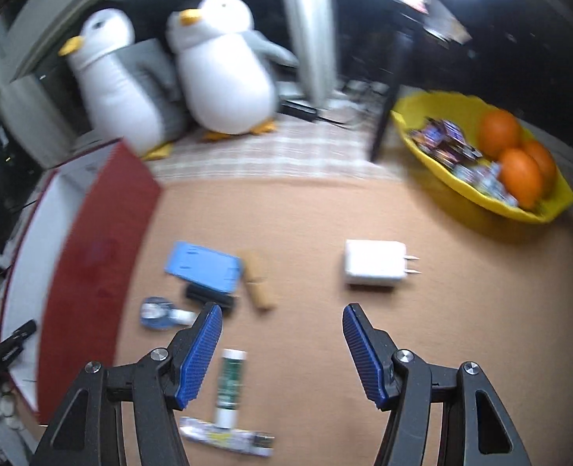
1. How far back from the lens is the surface at (333,204)? I need it in centimeters. Tell me briefly.
About 24.5 centimetres from the camera.
2. Assess if the surface at (157,368) is at a larger distance from the camera than the surface at (322,266). Return a boolean.
false
3. Is the surface at (168,186) more than 40 centimetres from where the picture was taken? Return a boolean.
false
4. So how far away from us is the surface at (296,401) in this picture? I need it in centimeters. Tell me briefly.
The camera is 16.2 centimetres from the surface at (296,401).
5. From the viewpoint of this shot, is the surface at (431,323) under 40 centimetres away? Return a boolean.
true
6. Find the real distance, not the image one, between the surface at (431,323) and the surface at (296,401). I need it in centimeters. Tell me briefly.
Approximately 13.3 centimetres.
